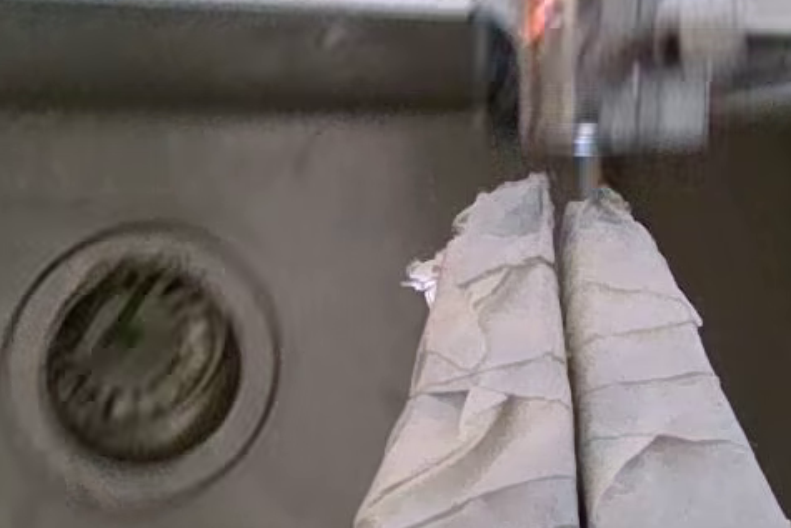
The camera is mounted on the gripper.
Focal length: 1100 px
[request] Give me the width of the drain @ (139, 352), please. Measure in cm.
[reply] 11.3 cm
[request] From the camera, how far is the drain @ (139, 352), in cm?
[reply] 45.9 cm
